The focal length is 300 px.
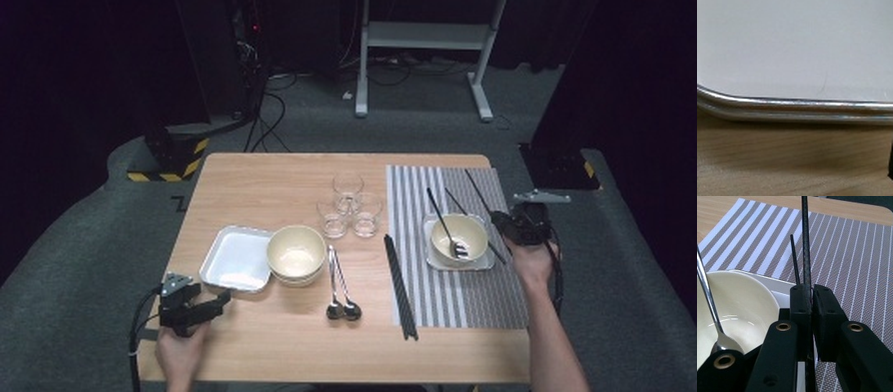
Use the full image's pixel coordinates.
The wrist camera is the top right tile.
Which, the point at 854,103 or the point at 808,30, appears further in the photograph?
the point at 808,30

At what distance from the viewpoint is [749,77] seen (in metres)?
0.12

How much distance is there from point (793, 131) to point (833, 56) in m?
0.04

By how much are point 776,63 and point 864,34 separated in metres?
0.05

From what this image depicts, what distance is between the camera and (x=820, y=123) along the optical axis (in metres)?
0.12

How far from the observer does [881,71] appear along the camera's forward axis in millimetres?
141

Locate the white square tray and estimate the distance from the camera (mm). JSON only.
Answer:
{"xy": [822, 26], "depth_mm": 148}

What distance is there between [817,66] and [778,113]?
41mm

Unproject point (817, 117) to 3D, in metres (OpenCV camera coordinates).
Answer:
(0.007, 0.007, 0.106)

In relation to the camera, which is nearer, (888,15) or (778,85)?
(778,85)

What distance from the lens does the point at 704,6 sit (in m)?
0.14

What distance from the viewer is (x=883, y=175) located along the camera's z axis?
120 mm

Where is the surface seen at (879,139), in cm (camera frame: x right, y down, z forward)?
(3.4, 1.7, 12.9)

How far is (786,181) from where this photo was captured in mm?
107

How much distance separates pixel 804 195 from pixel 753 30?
0.244 feet

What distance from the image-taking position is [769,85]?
0.12 metres

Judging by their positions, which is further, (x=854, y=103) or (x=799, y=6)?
(x=799, y=6)

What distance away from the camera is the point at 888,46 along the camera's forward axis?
0.497 feet
